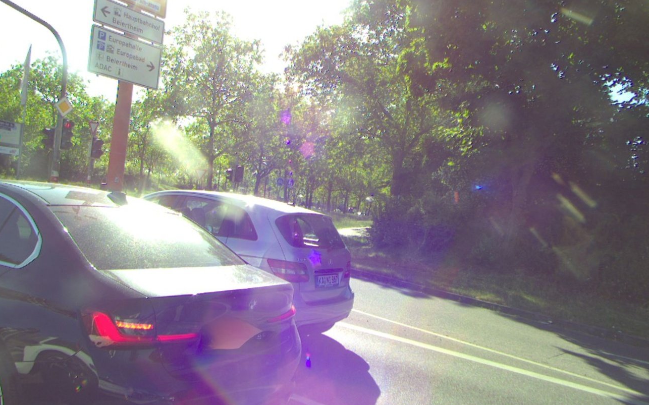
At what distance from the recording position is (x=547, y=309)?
425 inches

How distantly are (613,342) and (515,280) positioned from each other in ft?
13.1

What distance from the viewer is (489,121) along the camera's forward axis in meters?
12.1

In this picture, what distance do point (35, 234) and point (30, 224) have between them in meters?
0.12

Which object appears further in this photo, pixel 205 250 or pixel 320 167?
pixel 320 167

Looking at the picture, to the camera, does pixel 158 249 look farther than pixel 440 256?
No

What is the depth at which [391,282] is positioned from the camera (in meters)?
12.9

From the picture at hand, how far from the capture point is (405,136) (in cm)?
2816

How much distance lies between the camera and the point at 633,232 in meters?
13.0

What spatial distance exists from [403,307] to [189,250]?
23.4 feet

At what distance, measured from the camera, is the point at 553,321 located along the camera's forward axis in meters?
10.2

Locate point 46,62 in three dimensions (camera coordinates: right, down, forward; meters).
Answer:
(-22.19, -10.72, 38.48)

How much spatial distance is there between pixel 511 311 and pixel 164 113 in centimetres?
3063

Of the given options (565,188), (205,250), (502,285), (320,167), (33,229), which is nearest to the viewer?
(33,229)

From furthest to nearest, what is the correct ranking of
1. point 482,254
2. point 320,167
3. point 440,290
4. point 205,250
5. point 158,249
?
1. point 320,167
2. point 482,254
3. point 440,290
4. point 205,250
5. point 158,249

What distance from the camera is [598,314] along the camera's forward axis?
10941mm

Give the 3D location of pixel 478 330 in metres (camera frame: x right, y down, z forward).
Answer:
(2.51, 2.03, 8.33)

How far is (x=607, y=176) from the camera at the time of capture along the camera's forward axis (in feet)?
51.4

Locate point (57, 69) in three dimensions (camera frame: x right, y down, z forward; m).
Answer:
(-21.38, -10.28, 38.66)

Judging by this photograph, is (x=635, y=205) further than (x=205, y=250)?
Yes

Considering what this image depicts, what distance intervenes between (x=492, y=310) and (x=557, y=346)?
2886 mm

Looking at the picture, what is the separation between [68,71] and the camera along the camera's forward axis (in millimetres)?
38977

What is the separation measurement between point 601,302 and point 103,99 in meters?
76.0
